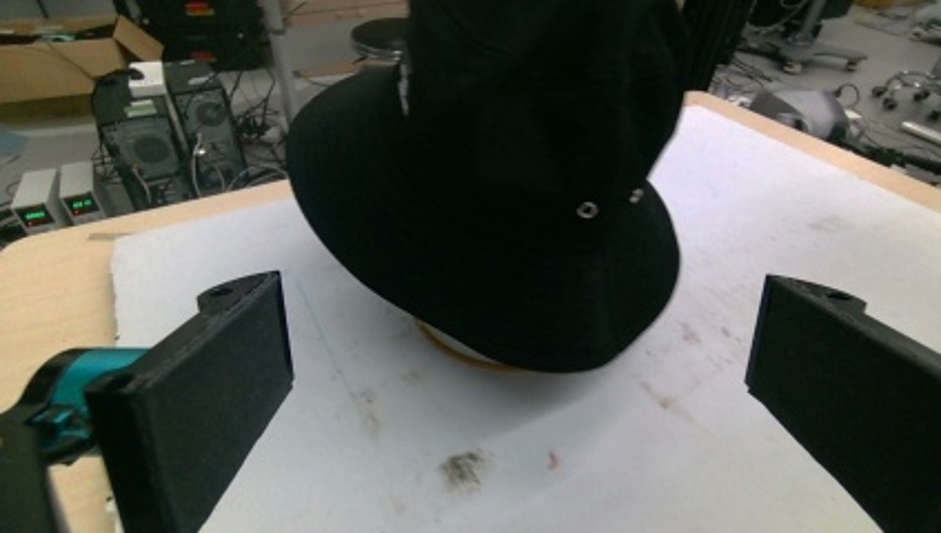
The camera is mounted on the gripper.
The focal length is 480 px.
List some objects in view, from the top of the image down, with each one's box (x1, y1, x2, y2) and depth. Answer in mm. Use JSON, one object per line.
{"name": "black bucket hat", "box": [286, 0, 686, 373], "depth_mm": 222}
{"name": "cardboard box", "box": [0, 16, 162, 120], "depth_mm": 1920}
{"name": "black plastic crate", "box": [151, 27, 266, 71], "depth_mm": 2523}
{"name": "office chair base", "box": [759, 36, 868, 76], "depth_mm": 3016}
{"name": "white power supply", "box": [129, 62, 166, 98], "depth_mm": 1402}
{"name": "white power supply", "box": [60, 162, 113, 224], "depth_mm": 1381}
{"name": "white power supply", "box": [11, 169, 71, 235], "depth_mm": 1330}

